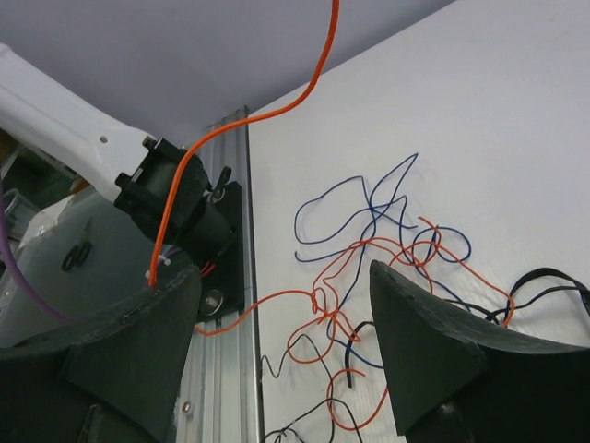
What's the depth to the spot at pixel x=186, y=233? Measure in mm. About 385mm.
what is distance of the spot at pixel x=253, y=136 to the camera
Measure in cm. About 56.8cm.
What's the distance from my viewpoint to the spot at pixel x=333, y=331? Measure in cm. About 31.7cm.
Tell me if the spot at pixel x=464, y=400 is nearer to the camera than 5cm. No.
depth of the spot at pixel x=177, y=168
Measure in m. About 0.349m.
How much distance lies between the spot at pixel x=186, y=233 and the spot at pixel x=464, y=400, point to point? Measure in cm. About 35.2cm.
